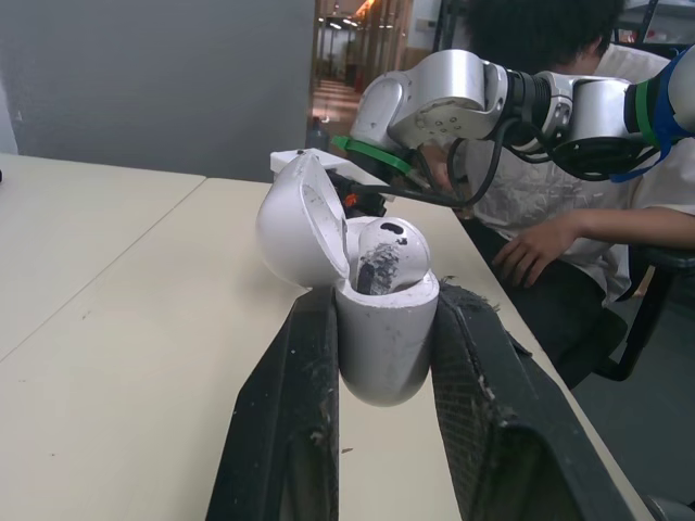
[request] Determine whether the seated person near (565, 228) is positioned farther from the camera than the case near (383, 306). Yes or no?
[reply] Yes
[request] For this image, is point (468, 421) less than 4 centimetres away from the camera? Yes or no?
[reply] No
[request] What's the depth of point (605, 32) in this frame? (Unit: cm) Leave out the unit.
[reply] 73.8
[request] How far from the case near (383, 306) is the seated person near (565, 228)? (Unit: cm) Leave out the unit.
[reply] 86.1
